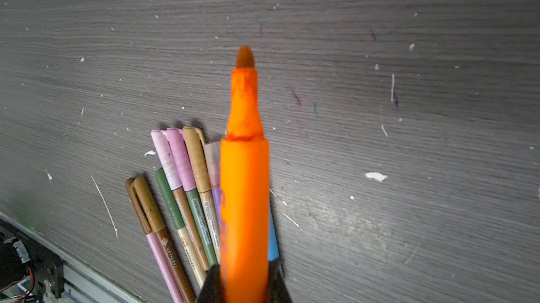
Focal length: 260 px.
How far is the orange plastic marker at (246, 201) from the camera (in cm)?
7.3
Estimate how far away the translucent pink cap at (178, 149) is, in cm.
22.8
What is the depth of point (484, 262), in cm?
15.8
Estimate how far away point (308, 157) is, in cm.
19.7
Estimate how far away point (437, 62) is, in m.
0.154
